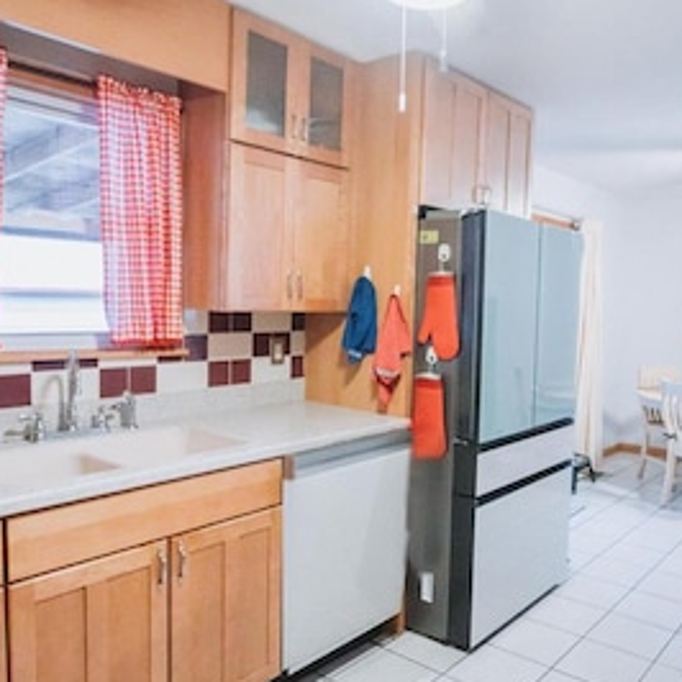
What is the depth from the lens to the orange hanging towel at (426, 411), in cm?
251.4
